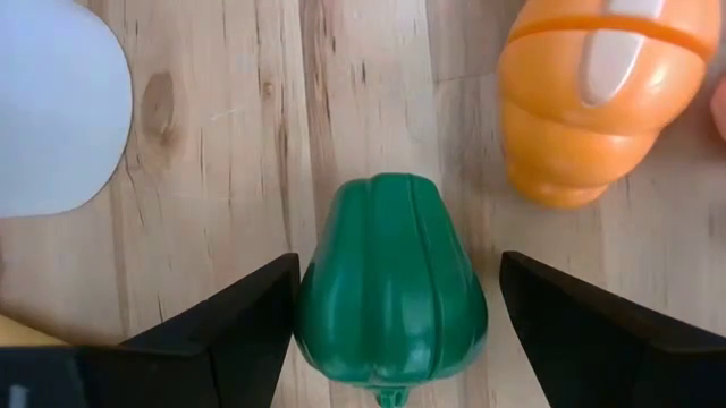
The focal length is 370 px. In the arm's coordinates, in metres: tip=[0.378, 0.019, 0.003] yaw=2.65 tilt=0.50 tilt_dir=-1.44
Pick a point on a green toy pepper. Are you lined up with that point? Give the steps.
Green toy pepper: at (391, 322)
Going straight down, the gripper lands at: (405, 267)
Gap right in the image ≈ 0.003 m
Gap up in the image ≈ -0.008 m
Image right, in the arm's axes = (cos(yaw), sin(yaw)) = (cos(2.65), sin(2.65)) = (-0.882, 0.472)
Image up, in the arm's axes = (-sin(yaw), cos(yaw)) = (-0.472, -0.882)
Move = gap right × image right + gap up × image up = 0.003 × (-0.882, 0.472) + (-0.008) × (-0.472, -0.882) = (0.001, 0.008) m
New position = tip + move = (0.378, 0.019) + (0.001, 0.008) = (0.379, 0.027) m
Length of the move = √(0.001² + 0.008²) = 0.008 m
Lined up (within 0.02 m)? 0.008 < 0.02, so yes
